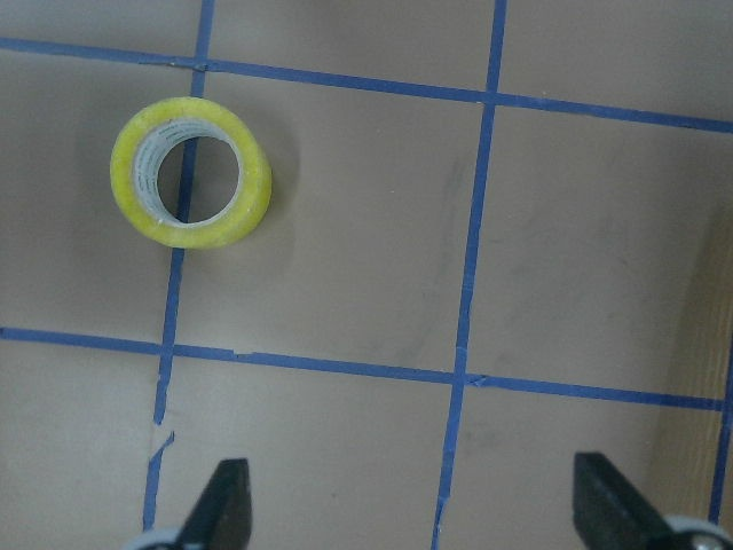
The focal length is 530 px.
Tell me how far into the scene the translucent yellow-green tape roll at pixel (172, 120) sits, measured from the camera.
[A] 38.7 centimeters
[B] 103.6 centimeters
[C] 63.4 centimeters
A

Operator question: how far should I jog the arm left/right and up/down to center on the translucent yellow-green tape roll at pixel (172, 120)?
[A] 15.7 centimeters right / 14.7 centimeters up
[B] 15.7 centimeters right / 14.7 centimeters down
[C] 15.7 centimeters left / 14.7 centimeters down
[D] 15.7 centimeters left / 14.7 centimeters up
D

